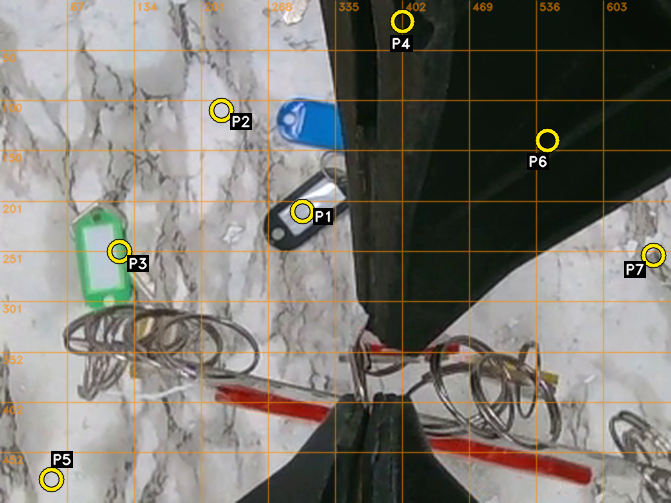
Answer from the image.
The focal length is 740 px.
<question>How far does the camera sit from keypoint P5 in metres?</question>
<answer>Approximately 0.337 m</answer>
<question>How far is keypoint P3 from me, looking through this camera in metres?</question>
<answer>Approximately 0.355 m</answer>
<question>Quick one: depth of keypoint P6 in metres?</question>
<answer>Approximately 0.119 m</answer>
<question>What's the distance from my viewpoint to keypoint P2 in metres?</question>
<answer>Approximately 0.371 m</answer>
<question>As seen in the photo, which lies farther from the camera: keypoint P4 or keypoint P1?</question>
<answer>Keypoint P1</answer>
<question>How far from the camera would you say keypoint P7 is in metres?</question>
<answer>Approximately 0.346 m</answer>
